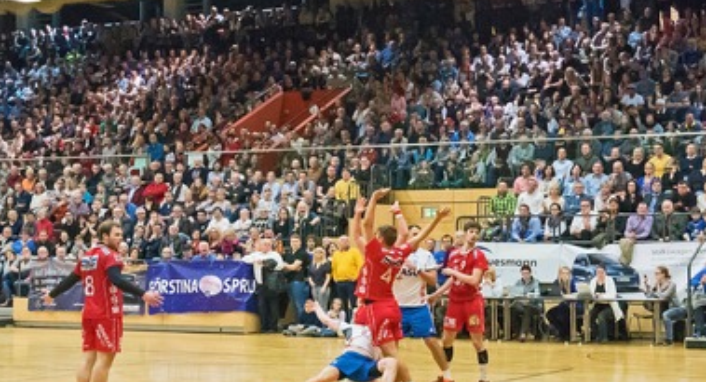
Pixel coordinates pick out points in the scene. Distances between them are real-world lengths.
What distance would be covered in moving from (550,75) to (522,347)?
338 inches

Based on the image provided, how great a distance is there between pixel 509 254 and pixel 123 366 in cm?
750

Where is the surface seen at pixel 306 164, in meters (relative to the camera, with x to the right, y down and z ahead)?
(-0.89, -0.50, 26.46)

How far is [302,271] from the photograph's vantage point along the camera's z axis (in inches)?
954

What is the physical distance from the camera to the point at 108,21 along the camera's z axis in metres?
43.4

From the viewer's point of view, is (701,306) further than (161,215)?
No

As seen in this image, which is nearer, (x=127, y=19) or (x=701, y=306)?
(x=701, y=306)

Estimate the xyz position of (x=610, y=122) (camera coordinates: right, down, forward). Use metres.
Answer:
(4.65, -1.24, 25.15)

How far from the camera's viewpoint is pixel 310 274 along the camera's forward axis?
23.9 meters

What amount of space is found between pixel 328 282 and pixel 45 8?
1307 cm

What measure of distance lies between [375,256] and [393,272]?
0.24 metres

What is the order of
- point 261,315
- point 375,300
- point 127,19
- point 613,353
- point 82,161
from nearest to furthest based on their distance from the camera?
point 375,300 < point 613,353 < point 261,315 < point 82,161 < point 127,19

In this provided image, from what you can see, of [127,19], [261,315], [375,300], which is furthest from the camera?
[127,19]

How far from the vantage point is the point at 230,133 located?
30623mm

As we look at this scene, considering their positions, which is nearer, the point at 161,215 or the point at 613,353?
the point at 613,353

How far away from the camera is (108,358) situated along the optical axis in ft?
39.1

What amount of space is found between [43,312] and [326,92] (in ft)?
30.7

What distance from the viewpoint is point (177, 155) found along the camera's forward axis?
28491 mm

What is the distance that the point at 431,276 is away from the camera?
1395 centimetres

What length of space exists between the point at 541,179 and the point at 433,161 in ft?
7.52

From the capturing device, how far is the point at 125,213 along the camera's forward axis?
89.6 feet

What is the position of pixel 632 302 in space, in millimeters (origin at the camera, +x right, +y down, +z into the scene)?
(4458, 1787, 22057)

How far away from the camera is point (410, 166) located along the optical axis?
25353mm
